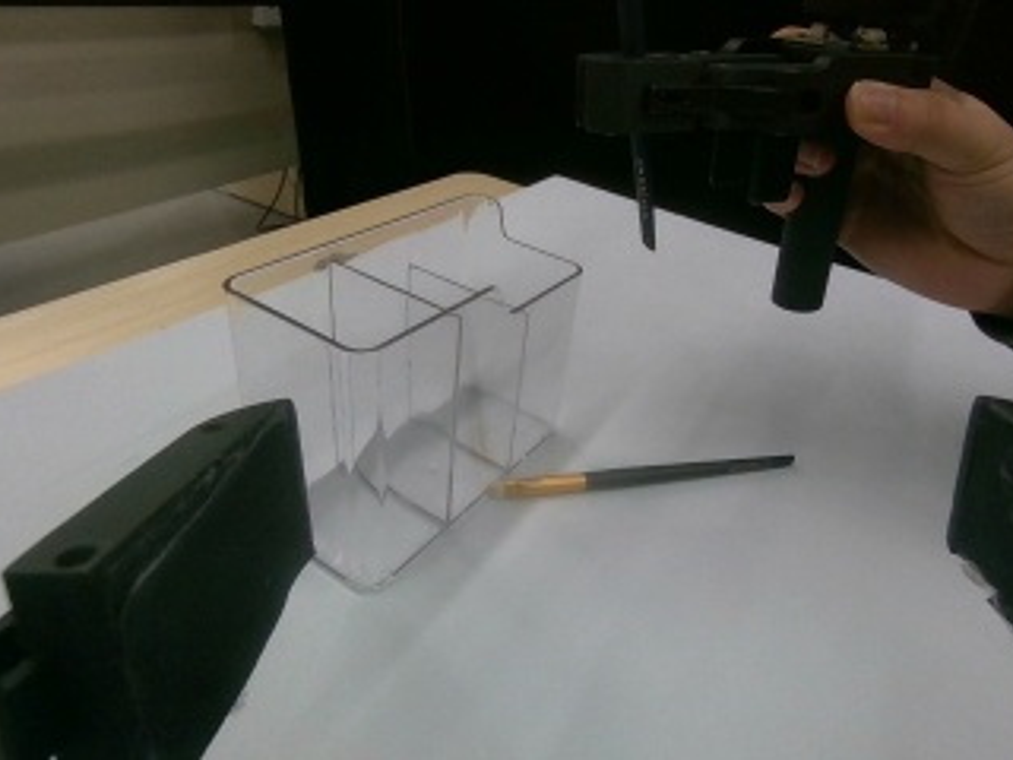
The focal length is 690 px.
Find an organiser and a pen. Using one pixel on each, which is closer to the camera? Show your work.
Organiser: at (463, 356), depth ≈ 22.6 cm
Pen: at (558, 482), depth ≈ 29.0 cm
Depths: 22.6 < 29.0
Answer: organiser
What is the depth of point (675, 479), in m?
0.308
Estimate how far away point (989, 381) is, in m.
0.427
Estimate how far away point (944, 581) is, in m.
0.279
